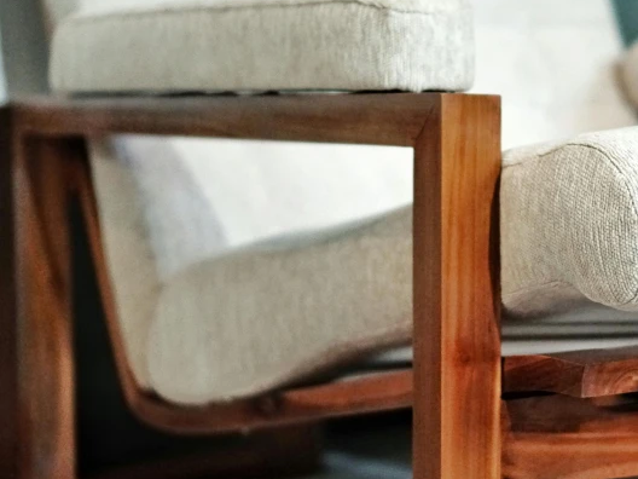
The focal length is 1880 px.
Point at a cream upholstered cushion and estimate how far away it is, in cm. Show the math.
Pixel: (272, 42)
Edge pixels: (51, 53), (471, 32)
Size in pixels = sqrt((471 - 51)^2 + (53 - 32)^2) = 421 px
Physical size: about 35.7 cm
Depth = focal length * physical size / size in pixels = 1880 * 35.7 / 421 = 159.4 cm
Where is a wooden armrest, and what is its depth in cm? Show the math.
Pixel: (237, 115)
Edge pixels: (16, 115), (429, 115)
Size in pixels = 429 - 16 = 413 px
Physical size: about 36.3 cm
Depth = focal length * physical size / size in pixels = 1880 * 36.3 / 413 = 165.2 cm
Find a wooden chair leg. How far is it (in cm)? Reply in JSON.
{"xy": [46, 346], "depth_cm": 202.3}
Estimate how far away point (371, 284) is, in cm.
160.9
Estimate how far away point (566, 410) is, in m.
1.511
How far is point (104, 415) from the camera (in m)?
2.397
